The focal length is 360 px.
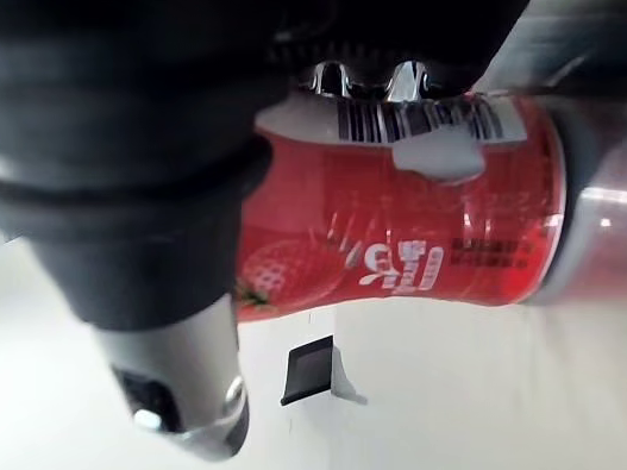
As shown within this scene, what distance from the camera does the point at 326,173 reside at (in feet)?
0.31

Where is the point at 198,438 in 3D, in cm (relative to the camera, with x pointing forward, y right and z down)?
(7.8, -2.5, 4.5)

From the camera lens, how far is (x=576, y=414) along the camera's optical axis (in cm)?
13.4

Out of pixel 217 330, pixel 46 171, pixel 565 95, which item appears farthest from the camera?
pixel 565 95

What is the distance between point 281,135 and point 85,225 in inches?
2.07

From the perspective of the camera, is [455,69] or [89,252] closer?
[89,252]

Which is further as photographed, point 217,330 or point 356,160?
point 356,160

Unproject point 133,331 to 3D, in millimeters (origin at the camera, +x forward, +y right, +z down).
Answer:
(63, -32, 17)

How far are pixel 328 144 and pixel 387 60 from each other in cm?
2.4

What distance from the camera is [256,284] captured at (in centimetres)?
9.7

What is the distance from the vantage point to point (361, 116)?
10.0 cm

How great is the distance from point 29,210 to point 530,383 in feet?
0.58

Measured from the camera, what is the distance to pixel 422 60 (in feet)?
0.28

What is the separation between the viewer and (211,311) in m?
0.07

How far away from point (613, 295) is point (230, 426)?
0.434 ft

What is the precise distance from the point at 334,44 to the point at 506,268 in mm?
77

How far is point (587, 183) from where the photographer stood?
0.373ft

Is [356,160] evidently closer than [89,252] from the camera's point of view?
No

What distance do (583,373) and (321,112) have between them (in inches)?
5.24

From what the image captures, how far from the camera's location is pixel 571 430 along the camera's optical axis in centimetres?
13.5

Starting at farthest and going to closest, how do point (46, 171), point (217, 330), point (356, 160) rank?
1. point (356, 160)
2. point (217, 330)
3. point (46, 171)

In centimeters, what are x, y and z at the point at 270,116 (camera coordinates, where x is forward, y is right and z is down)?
(9.2, -1.1, -3.0)

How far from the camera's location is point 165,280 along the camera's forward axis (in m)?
0.06
